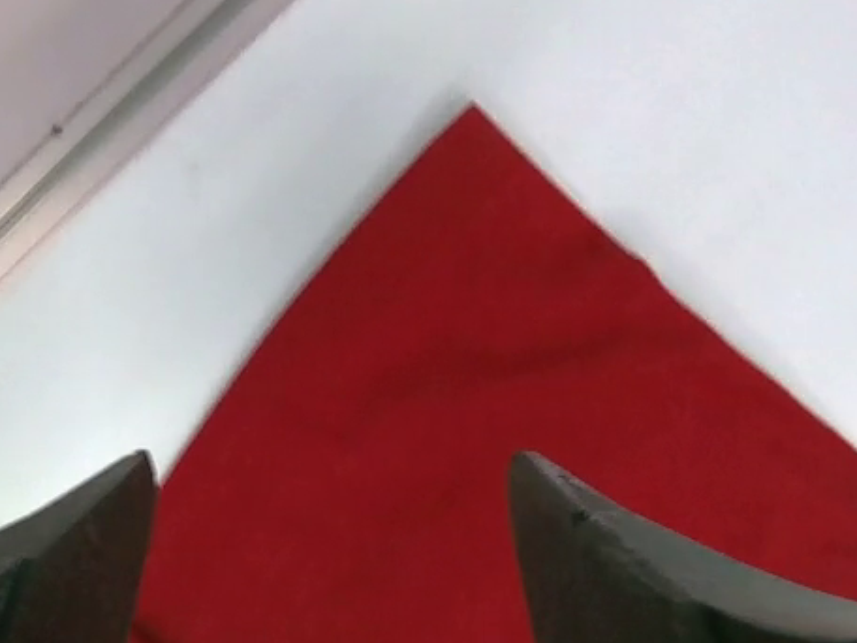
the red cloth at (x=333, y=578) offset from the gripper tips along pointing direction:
0.035 m
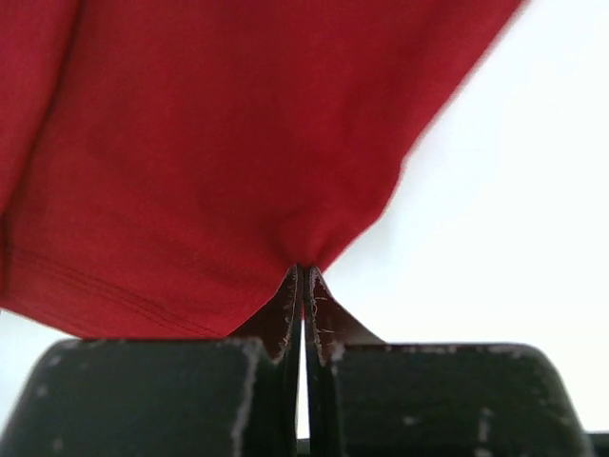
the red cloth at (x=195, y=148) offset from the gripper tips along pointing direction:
0.038 m
